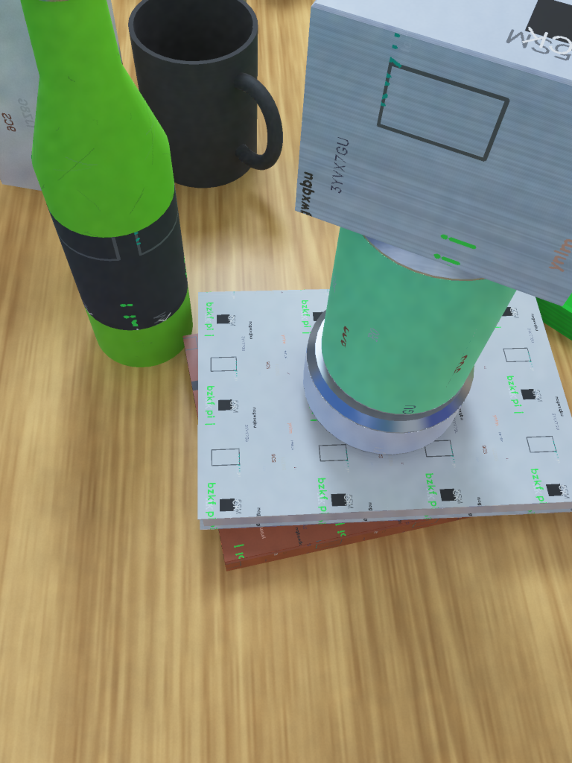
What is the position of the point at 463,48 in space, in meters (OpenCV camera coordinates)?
(0.043, -0.080, 0.162)

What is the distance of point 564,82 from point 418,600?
26.0 centimetres

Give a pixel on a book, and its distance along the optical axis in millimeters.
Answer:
(340, 482), 338 millimeters

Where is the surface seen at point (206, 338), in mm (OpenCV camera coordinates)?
(-45, -24, 376)

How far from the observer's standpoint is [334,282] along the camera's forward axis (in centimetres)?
27.8

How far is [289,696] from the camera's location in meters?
0.318

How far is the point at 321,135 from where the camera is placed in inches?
7.86

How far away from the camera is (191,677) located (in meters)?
0.320

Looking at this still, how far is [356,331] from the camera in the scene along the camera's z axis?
275 mm

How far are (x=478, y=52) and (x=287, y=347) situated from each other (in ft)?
0.747

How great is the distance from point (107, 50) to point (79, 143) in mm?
37

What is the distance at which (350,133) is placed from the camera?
7.67 inches

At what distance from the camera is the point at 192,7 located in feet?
1.442

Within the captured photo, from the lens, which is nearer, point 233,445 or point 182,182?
point 233,445

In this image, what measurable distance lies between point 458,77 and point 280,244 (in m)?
0.292

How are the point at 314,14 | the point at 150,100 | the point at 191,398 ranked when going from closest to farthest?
the point at 314,14
the point at 191,398
the point at 150,100

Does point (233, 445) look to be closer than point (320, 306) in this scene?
Yes

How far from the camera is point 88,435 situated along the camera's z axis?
37.9 cm
